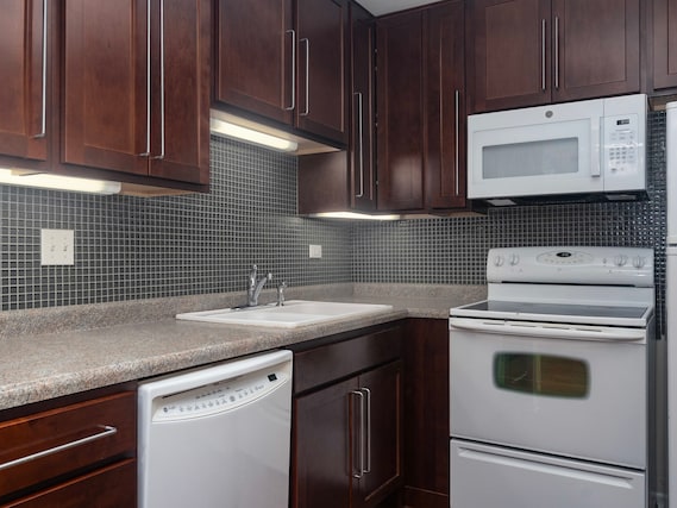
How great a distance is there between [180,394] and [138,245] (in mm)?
773

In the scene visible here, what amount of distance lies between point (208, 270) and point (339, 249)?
1092mm

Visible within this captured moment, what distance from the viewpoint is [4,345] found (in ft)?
4.46

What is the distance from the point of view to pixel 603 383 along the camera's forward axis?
1.95 m

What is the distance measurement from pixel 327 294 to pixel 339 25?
137 cm

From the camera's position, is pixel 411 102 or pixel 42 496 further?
pixel 411 102

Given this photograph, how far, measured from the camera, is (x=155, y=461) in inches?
46.6

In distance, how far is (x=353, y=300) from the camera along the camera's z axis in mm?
2835

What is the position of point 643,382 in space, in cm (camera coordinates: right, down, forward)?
(108, 46, 190)

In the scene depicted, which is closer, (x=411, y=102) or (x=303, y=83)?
(x=303, y=83)

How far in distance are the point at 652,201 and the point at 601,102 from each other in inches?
22.0

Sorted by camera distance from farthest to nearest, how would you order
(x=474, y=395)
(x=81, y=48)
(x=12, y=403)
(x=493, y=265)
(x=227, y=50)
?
(x=493, y=265)
(x=474, y=395)
(x=227, y=50)
(x=81, y=48)
(x=12, y=403)

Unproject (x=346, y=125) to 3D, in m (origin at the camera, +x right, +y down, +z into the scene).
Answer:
(0.04, -0.62, 2.55)

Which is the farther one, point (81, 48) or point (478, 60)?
point (478, 60)

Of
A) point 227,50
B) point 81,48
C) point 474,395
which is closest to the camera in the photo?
point 81,48

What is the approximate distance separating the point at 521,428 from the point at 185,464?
1388 mm

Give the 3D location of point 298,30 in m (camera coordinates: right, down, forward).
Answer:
(-0.17, -0.92, 2.18)

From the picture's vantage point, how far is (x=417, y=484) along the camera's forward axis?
2.39 metres

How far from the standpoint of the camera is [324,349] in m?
1.82

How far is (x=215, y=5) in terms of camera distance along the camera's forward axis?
179 centimetres

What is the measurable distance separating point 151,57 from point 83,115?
0.99ft

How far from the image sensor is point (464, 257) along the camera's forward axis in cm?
287

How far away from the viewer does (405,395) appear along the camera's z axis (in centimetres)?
240
